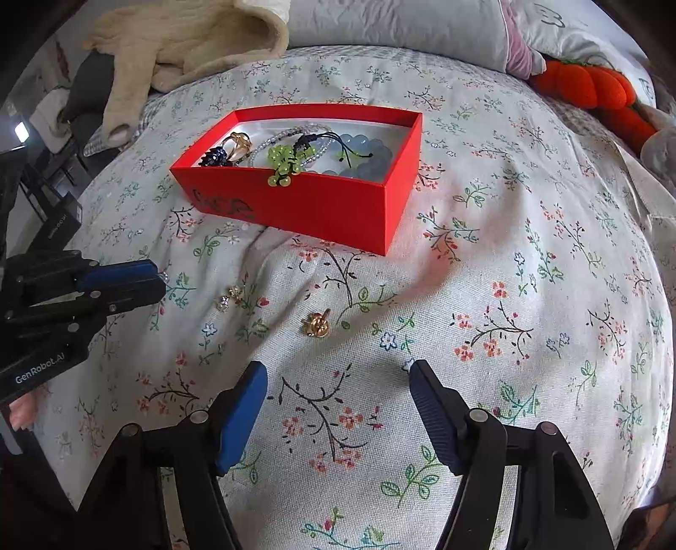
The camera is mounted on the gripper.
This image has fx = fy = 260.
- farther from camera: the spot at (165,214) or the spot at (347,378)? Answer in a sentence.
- The spot at (165,214) is the farther one.
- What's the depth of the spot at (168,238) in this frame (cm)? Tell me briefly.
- 19.0cm from the camera.
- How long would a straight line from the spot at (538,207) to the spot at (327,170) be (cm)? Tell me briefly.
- Just about 18.0cm.
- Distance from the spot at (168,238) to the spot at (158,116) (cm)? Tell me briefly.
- Roughly 53.9cm in a straight line.
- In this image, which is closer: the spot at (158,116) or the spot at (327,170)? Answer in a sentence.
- The closer one is the spot at (327,170).
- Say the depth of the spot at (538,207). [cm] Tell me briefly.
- 16.6cm, roughly.
